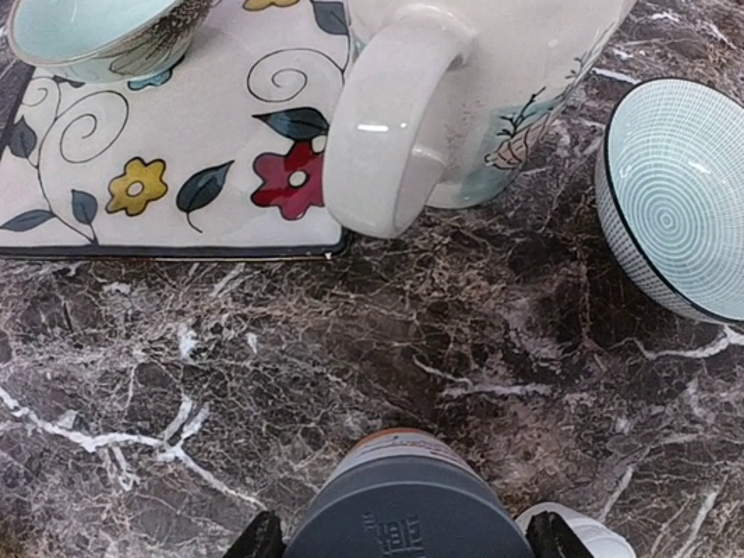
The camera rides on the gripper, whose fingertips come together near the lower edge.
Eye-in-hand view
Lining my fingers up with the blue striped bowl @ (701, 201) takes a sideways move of 14.3 cm right.
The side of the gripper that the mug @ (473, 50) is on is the right.
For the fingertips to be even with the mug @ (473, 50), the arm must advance 5.7 cm.
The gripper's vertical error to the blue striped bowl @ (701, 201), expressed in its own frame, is 4.3 cm up.
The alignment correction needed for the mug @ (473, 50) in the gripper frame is 1.5 cm right and 9.6 cm up.
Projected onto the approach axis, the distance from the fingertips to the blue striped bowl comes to 13.9 cm.
